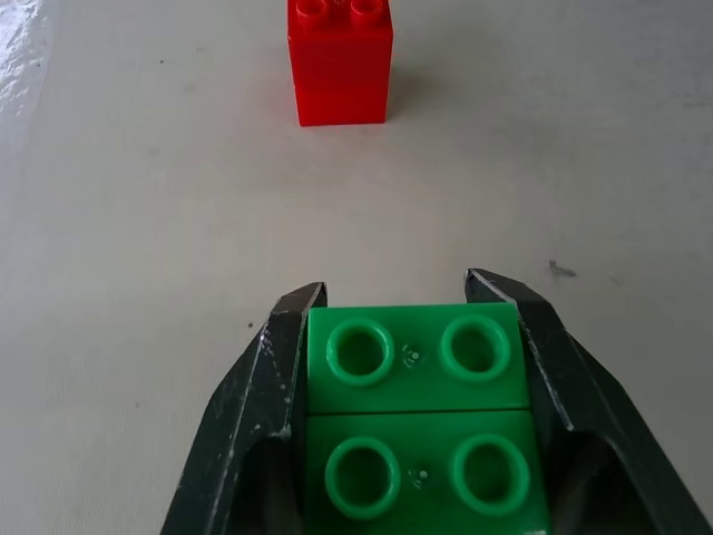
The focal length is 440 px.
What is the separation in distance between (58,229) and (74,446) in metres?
0.067

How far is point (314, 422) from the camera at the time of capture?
67mm

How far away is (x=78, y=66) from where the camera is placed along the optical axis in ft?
0.540

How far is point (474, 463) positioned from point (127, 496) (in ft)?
0.301

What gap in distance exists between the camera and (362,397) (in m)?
0.068

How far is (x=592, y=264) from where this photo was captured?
0.427ft

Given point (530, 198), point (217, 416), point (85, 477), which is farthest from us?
point (530, 198)

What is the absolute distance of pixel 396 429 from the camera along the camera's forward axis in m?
0.066

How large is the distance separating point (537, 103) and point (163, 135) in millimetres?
132

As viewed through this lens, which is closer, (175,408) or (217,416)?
(217,416)

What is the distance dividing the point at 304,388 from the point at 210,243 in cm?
7.9

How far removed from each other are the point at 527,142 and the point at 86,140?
0.152 metres

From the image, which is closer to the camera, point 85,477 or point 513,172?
point 85,477

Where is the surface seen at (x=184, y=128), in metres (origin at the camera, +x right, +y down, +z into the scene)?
(-0.060, -0.049, 0.152)

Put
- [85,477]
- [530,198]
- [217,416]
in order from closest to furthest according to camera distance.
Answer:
[217,416] → [85,477] → [530,198]

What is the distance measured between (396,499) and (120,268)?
108mm

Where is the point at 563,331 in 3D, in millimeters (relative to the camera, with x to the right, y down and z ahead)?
(34, 10, 72)

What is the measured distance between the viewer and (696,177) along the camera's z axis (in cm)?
14.2

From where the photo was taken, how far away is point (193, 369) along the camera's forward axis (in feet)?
0.394

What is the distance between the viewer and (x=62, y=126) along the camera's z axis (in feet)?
0.504

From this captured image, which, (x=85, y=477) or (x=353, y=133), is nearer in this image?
(x=85, y=477)

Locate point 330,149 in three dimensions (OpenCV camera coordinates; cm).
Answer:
(-0.9, -4.1, 14.9)

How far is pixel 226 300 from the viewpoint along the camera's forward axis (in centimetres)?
12.7
